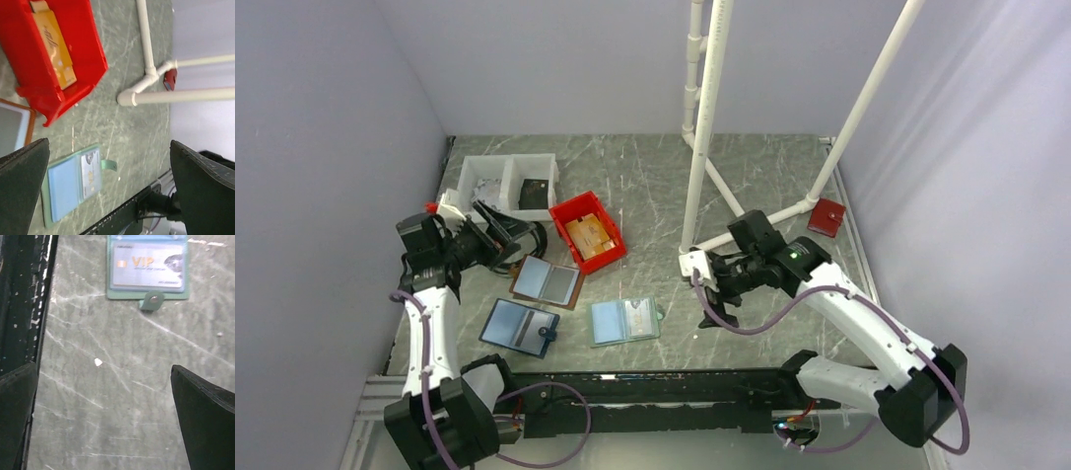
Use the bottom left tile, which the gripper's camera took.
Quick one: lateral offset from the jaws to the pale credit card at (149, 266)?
Close to 5.2 centimeters right.
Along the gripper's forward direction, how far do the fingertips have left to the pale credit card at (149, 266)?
17.4 centimeters along the approach axis.
